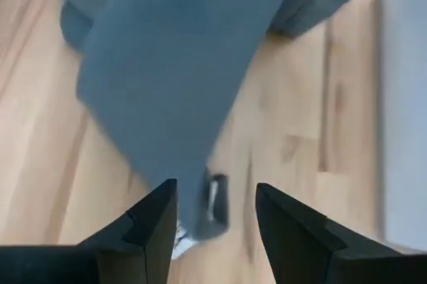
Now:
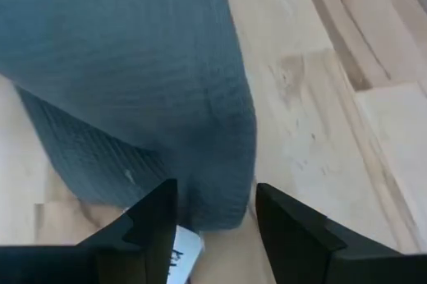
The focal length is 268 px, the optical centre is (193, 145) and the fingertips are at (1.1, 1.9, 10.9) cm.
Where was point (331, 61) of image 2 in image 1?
[314, 147]
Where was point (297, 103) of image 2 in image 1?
[287, 166]
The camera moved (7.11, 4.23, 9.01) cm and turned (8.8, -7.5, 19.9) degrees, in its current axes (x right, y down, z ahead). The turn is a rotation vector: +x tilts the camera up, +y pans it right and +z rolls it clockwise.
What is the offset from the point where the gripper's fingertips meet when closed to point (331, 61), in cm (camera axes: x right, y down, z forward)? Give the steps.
Same point in image 1: (314, 147)
Lens distortion: small
Without the rotation = (314, 147) rotated by (-8.8, 7.5, -19.9) degrees = (359, 138)
Parallax in y = 138 - 61 = 77 px
Pixels from centre = 138 - 145 = -7 px
Depth = (focal length · move down - pixels from centre · move ahead) / parallax = (268 · 4.23 - (-7) · 9.01) / 77 = (1133.64 - (-63.07)) / 77 = 1196.71 / 77 = 15.5 cm
Right of the camera = (x - centre x) · depth / focal length = (331 - 193) · 15.5 / 268 = 8.0 cm
Down from the camera = (y - centre y) · depth / focal length = (61 - 145) · 15.5 / 268 = -4.9 cm
Offset = (right, down, depth) - fingertips = (8.0, -4.9, 15.5) - (1.1, 1.9, 10.9) = (6.9, -6.8, 4.6) cm
Between the fingers? no
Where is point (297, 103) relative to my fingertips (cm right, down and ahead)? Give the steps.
Same point in image 1: (287, 166)
Lens distortion: small
Without the rotation = (287, 166) rotated by (-8.8, 7.5, -19.9) degrees = (339, 167)
Parallax in y = 167 - 103 = 64 px
Pixels from centre = 167 - 145 = 22 px
Depth = (focal length · move down - pixels from centre · move ahead) / parallax = (268 · 4.23 - 22 · 9.01) / 64 = (1133.64 - 198.22) / 64 = 935.42 / 64 = 14.6 cm
Right of the camera = (x - centre x) · depth / focal length = (297 - 193) · 14.6 / 268 = 5.7 cm
Down from the camera = (y - centre y) · depth / focal length = (103 - 145) · 14.6 / 268 = -2.3 cm
Offset = (right, down, depth) - fingertips = (5.7, -2.3, 14.6) - (1.1, 1.9, 10.9) = (4.6, -4.2, 3.7) cm
Between the fingers? no
